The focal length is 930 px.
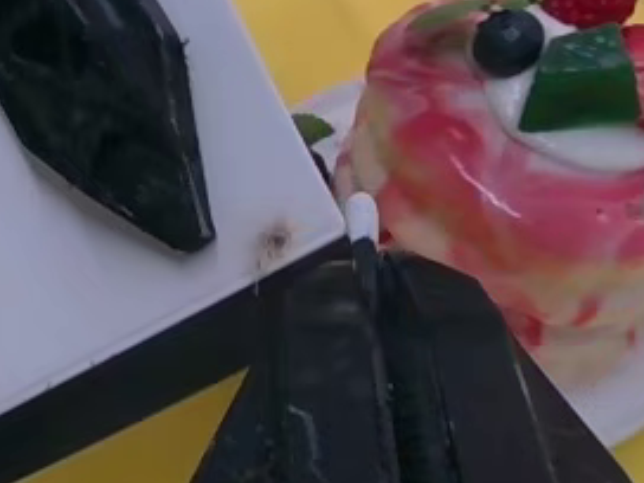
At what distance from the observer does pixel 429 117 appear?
0.621 ft

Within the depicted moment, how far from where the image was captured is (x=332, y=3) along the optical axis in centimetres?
30.7

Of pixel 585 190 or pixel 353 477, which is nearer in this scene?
pixel 353 477

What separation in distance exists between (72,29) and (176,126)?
19 mm

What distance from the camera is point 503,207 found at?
181mm

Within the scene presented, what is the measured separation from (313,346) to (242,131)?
2.18 inches

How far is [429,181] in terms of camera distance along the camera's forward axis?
0.617 ft

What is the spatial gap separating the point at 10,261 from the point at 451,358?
0.271ft

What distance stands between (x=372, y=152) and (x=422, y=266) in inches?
4.51

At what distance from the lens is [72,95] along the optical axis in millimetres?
125

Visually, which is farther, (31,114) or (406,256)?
(31,114)

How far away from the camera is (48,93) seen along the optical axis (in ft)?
0.41

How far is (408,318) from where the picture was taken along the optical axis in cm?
8.1

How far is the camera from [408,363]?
0.08 metres

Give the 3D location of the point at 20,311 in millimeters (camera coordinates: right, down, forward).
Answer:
(-44, 10, 133)

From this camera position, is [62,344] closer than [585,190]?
Yes

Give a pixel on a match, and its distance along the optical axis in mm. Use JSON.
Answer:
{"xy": [356, 214], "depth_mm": 122}

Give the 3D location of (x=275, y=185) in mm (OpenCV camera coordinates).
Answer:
(-6, -8, 124)
